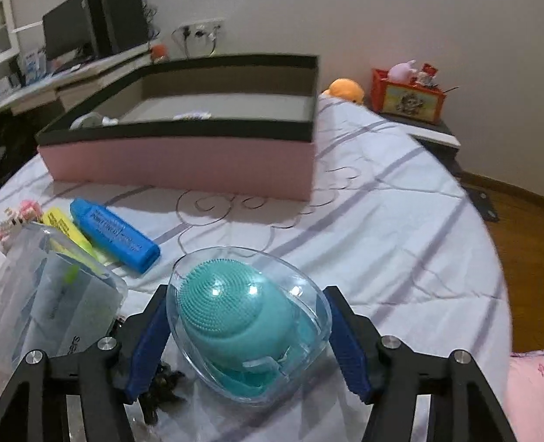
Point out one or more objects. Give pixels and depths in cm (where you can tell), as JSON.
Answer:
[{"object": "clear plastic case", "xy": [47, 294]}, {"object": "blue marker", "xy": [115, 236], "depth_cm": 15.3}, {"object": "clear egg-shaped case", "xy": [252, 325]}]

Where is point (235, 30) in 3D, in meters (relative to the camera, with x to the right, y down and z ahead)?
(-0.156, -0.939, 1.072)

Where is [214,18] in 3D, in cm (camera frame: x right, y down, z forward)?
(-25.6, -100.5, 103.5)

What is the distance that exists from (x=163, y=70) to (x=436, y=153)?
1059mm

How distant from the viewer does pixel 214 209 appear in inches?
7.22

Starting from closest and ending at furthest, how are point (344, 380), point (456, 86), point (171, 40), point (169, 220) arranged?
point (344, 380)
point (169, 220)
point (456, 86)
point (171, 40)

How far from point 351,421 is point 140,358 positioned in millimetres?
89

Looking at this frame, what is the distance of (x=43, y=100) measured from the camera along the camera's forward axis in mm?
864

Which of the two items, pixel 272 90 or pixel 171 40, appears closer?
pixel 272 90

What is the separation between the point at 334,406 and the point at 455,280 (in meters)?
0.10

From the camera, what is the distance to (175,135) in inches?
6.64

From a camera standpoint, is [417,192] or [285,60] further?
[285,60]

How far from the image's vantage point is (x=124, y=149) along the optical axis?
183 millimetres

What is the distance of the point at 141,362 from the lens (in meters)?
0.07

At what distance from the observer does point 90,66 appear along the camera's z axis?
31.59 inches

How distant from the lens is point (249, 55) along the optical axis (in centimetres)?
32.3

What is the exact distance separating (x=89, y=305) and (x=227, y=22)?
4.580 feet

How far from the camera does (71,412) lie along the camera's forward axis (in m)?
0.08
